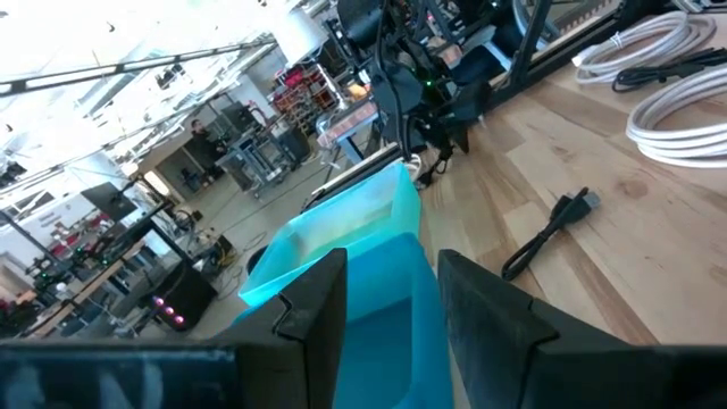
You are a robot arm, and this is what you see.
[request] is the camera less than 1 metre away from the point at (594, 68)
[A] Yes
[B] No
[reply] [A]
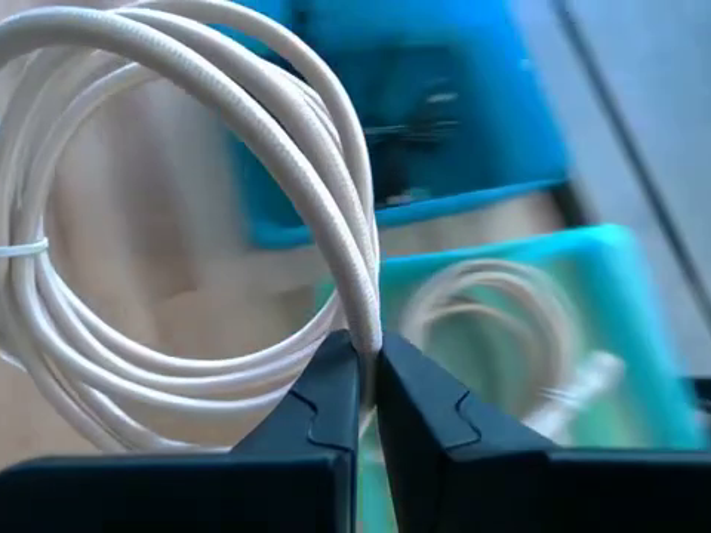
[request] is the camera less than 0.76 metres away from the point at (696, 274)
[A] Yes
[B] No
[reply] [B]
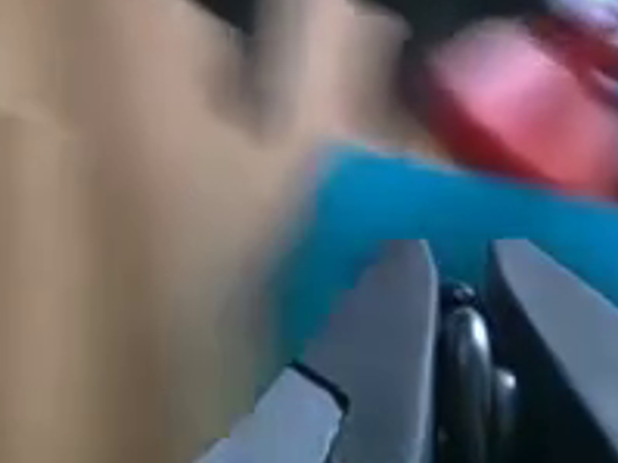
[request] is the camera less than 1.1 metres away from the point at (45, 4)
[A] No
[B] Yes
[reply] [B]
